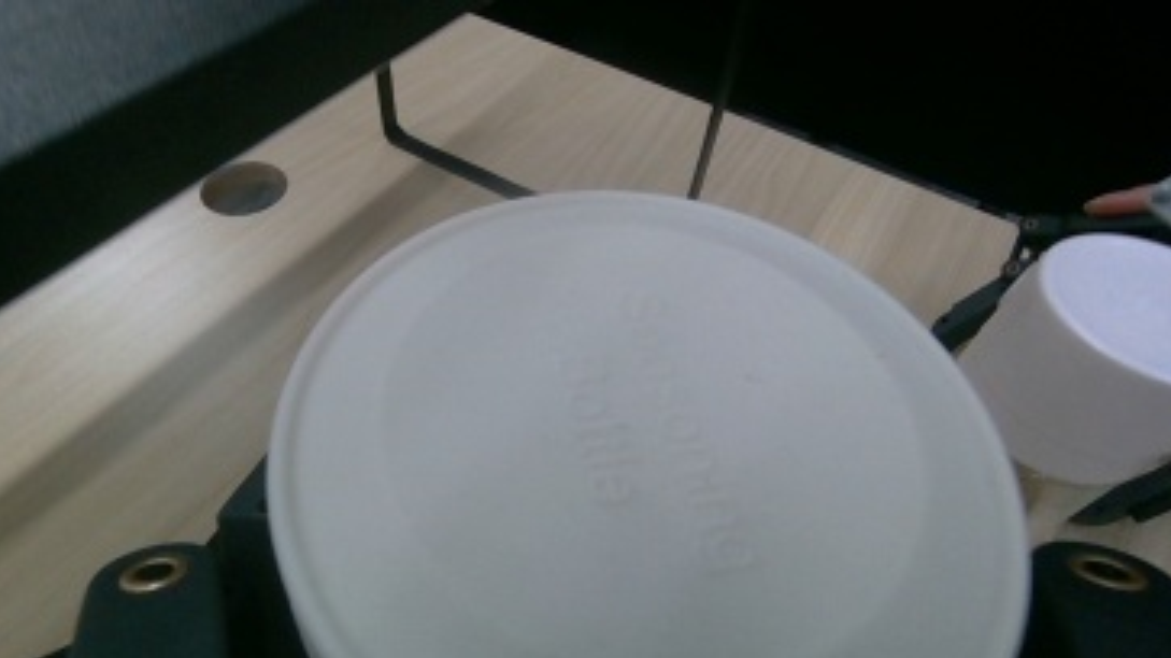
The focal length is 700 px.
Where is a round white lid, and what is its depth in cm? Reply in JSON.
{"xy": [640, 485], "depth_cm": 7.2}
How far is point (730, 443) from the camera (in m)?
0.075
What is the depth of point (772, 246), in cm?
9.0
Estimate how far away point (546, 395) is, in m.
0.078
